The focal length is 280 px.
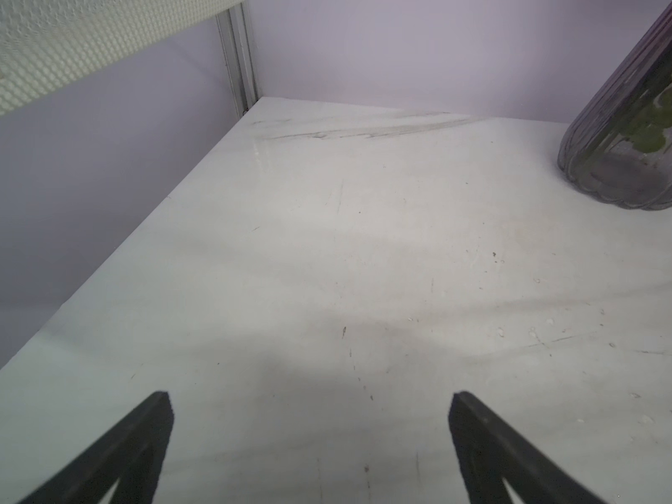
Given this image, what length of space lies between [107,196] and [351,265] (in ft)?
0.81

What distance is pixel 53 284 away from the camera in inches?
8.75

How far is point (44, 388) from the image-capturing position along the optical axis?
0.16 meters

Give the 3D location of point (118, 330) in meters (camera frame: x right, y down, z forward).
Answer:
(-0.152, 0.051, 0.187)

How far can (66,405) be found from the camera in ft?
0.52

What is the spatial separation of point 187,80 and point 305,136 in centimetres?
16.2

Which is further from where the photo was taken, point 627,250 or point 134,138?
point 134,138

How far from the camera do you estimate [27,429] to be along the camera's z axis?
14.9cm

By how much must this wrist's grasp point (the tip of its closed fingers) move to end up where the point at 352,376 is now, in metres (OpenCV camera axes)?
(0.015, 0.018, 0.071)

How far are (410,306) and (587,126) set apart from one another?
22.2 centimetres

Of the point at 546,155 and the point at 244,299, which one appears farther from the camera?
the point at 546,155

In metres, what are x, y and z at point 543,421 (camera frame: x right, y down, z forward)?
(0.106, 0.081, 0.153)

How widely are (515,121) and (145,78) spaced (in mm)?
435

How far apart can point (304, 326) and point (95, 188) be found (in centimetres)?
23.7

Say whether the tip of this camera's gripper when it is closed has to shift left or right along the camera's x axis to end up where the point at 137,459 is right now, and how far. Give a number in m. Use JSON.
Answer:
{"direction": "left", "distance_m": 0.049}

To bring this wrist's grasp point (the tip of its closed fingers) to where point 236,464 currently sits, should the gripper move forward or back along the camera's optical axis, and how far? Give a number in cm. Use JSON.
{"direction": "forward", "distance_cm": 4.4}

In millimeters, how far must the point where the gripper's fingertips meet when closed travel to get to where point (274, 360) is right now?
84

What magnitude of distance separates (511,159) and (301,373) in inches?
11.64

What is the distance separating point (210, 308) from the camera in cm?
19.6

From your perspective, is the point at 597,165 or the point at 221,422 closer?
the point at 221,422

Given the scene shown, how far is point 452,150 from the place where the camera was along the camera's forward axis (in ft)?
1.07

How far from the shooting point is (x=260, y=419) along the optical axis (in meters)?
0.15

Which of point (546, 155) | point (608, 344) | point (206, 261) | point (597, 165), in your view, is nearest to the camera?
point (608, 344)

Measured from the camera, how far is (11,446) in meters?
0.14

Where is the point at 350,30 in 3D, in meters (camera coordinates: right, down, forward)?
(0.018, -0.272, 0.367)

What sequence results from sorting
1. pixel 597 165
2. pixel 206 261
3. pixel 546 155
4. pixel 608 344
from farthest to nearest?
1. pixel 546 155
2. pixel 597 165
3. pixel 206 261
4. pixel 608 344

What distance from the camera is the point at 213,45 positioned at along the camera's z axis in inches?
14.92
